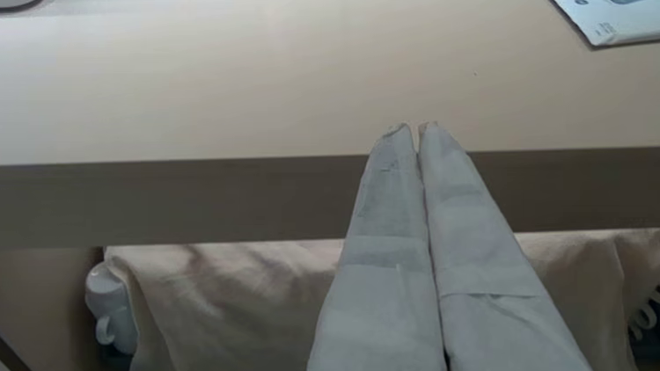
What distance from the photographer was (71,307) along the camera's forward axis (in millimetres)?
733

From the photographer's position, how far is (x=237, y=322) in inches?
29.80

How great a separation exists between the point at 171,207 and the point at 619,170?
33.5 centimetres

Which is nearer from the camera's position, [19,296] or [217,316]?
[19,296]

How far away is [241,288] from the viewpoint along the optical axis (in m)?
0.74

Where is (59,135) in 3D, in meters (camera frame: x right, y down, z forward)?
(-0.200, -0.037, 0.435)

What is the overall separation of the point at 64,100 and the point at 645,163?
448 mm

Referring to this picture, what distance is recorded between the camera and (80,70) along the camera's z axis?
1.623 ft

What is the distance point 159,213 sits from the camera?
45.1 centimetres

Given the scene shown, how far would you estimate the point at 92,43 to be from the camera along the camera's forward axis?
526mm

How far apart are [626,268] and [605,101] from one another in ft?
1.15

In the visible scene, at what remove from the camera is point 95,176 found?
0.42 m

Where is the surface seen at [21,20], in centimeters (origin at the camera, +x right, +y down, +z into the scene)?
(-29.6, -15.9, 56.3)

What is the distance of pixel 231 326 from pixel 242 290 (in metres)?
0.06

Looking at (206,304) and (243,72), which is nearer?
(243,72)

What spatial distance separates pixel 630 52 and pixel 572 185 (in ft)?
0.49

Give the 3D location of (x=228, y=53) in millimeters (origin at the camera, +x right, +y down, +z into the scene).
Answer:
(-88, -115, 502)

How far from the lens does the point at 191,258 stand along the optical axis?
29.23 inches

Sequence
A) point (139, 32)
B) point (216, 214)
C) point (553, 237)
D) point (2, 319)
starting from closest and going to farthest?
point (216, 214)
point (139, 32)
point (2, 319)
point (553, 237)

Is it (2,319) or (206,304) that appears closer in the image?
(2,319)

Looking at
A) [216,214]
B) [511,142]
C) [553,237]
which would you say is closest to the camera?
[511,142]

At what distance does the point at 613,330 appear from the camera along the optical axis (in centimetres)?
70.8

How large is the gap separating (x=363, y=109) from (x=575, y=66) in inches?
7.28
